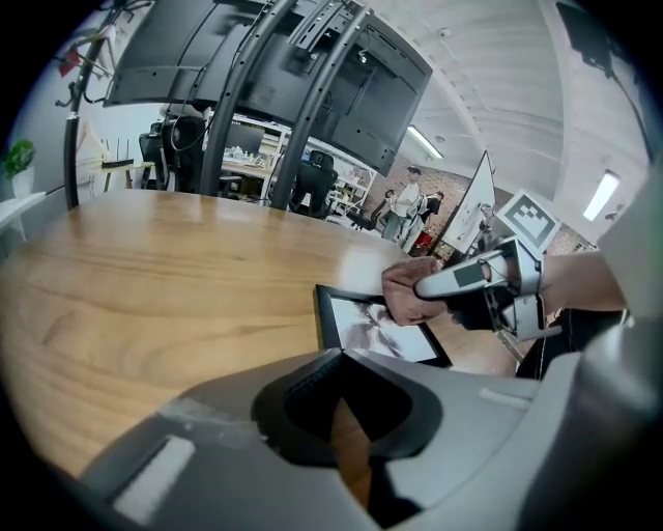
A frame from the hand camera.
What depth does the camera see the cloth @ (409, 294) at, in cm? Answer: Roughly 17.6 centimetres.
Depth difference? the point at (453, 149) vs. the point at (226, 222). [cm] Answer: I'd say 200.9 centimetres.
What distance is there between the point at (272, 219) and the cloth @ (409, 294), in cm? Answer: Somewhere around 31.7 centimetres.
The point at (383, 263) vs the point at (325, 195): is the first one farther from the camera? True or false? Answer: False
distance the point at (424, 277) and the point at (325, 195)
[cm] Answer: I'd say 195.1 centimetres.
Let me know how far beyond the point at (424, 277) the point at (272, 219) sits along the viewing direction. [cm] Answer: It's 16.7 centimetres farther away.
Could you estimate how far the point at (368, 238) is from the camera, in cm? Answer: 52.3 centimetres.
